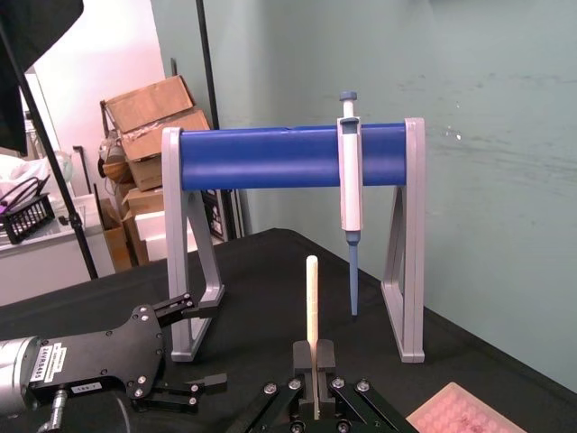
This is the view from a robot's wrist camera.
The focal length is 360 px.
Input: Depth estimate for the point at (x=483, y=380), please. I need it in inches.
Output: 15.4 inches
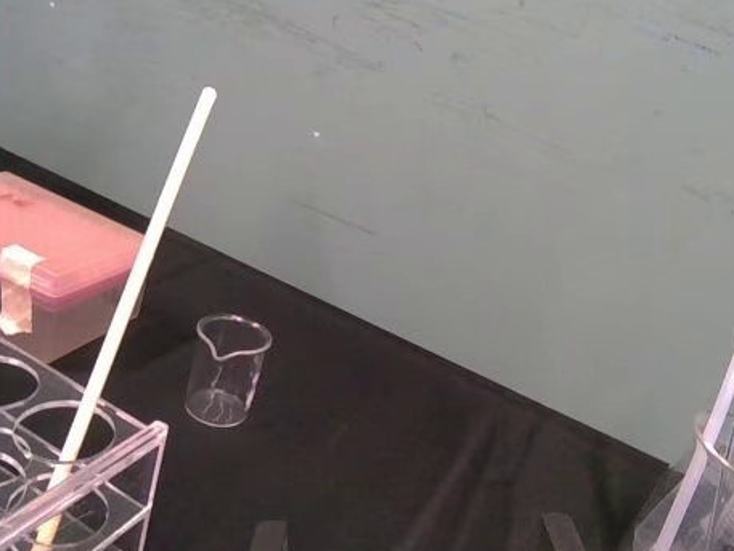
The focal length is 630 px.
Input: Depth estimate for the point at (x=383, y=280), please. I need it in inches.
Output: 31.2 inches
